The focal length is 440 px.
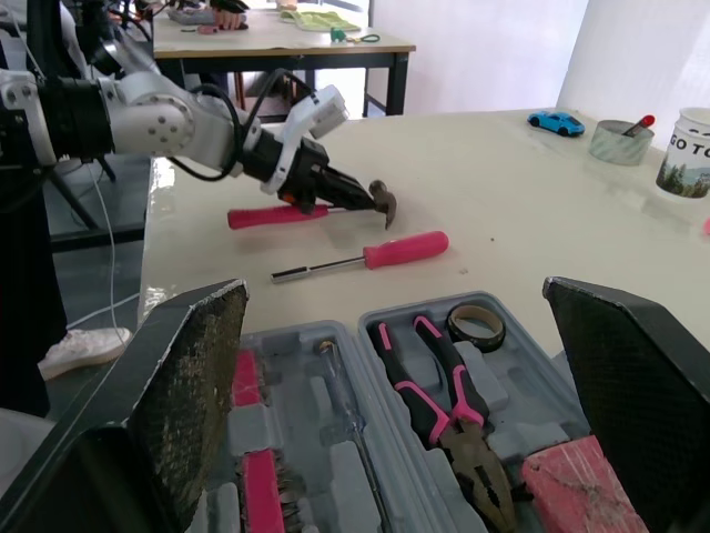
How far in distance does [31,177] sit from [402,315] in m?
0.298

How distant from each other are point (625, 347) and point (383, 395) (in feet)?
0.689

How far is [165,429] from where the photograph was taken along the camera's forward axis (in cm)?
6.1

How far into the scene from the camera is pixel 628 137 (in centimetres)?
62.1

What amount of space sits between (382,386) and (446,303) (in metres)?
0.096

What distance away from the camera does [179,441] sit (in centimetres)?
6.4

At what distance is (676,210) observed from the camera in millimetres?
543

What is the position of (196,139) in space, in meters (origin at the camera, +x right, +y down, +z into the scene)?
(-0.135, -0.107, 0.365)

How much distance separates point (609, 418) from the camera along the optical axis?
0.077 metres

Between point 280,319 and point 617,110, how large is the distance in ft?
2.389

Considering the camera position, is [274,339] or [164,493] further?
[274,339]

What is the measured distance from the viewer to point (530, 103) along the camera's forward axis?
0.943 m

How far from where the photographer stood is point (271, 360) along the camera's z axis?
0.303 metres

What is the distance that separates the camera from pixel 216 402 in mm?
79

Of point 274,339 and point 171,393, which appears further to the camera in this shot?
point 274,339

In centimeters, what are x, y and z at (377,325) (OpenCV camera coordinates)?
(1.5, 4.3, 31.6)

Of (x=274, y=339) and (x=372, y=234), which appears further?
(x=372, y=234)

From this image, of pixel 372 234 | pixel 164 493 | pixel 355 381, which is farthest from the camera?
pixel 372 234

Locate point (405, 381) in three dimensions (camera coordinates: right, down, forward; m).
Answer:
(0.031, 0.074, 0.278)

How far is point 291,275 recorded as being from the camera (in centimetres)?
38.6

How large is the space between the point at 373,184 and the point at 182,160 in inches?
10.53

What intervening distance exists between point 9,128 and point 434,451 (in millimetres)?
349

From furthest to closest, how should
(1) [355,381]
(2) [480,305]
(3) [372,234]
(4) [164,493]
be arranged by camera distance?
(3) [372,234]
(2) [480,305]
(1) [355,381]
(4) [164,493]
